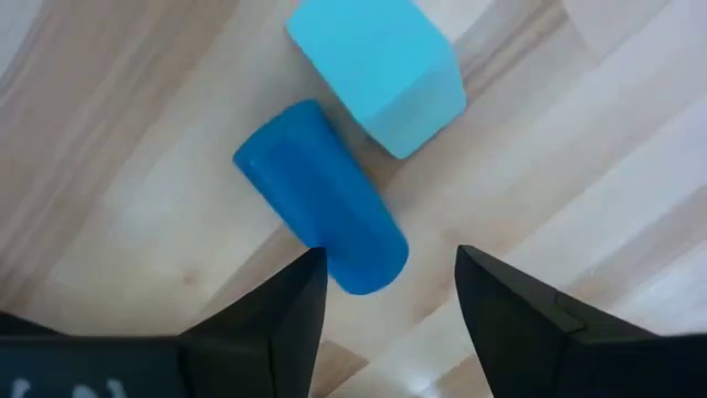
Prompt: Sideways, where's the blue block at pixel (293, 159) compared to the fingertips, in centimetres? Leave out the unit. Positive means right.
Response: -2.9

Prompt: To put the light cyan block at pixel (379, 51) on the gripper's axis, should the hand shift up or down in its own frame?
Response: up

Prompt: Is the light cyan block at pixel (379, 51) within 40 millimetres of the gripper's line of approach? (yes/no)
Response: No.

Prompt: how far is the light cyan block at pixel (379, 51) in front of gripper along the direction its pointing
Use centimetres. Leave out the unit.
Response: 0.8

